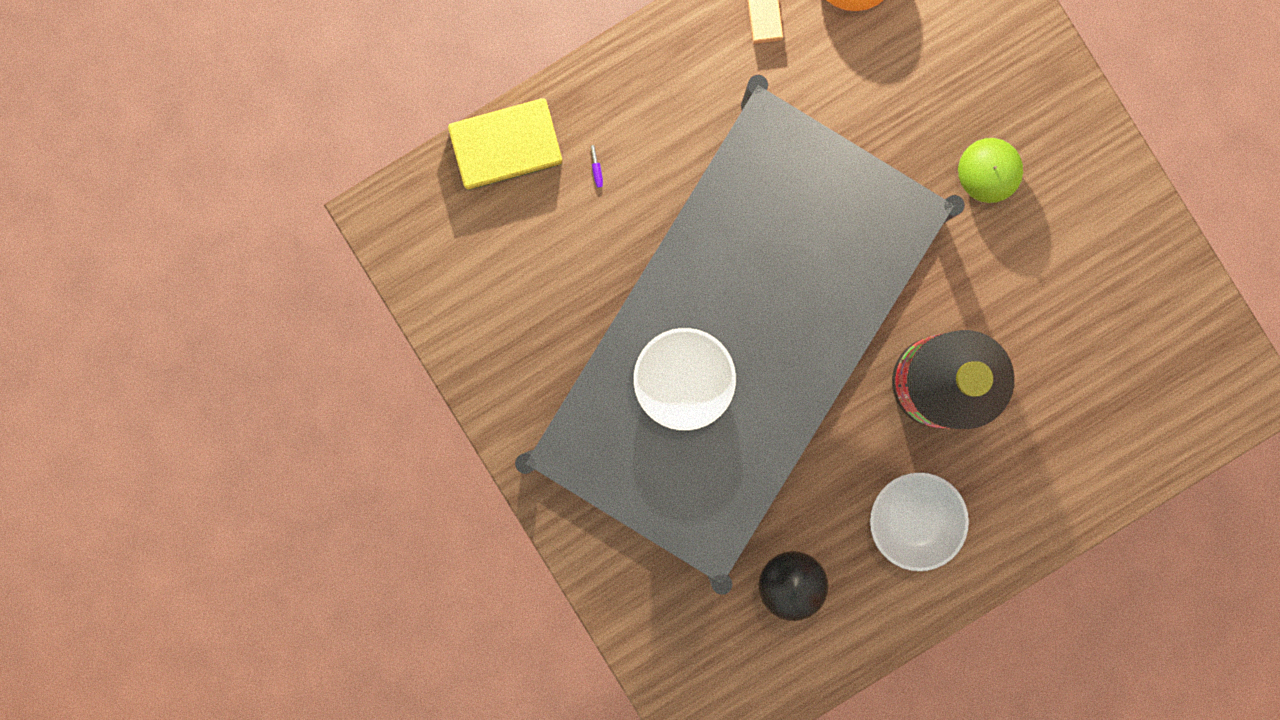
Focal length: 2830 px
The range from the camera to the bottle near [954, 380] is 245 cm.
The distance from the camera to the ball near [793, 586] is 267 cm.
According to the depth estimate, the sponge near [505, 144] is 271 cm from the camera.
